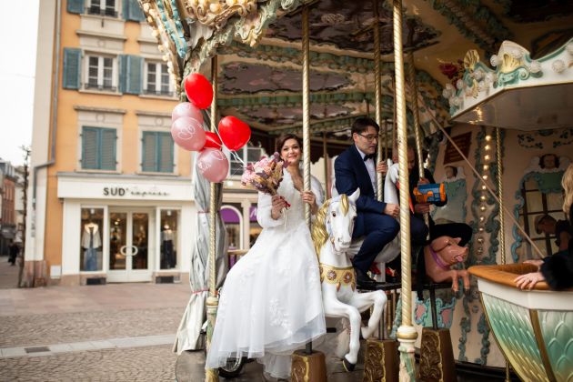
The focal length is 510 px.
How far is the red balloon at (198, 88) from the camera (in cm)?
518.4
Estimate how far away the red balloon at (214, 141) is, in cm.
539.5
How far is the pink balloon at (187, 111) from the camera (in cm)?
529.7
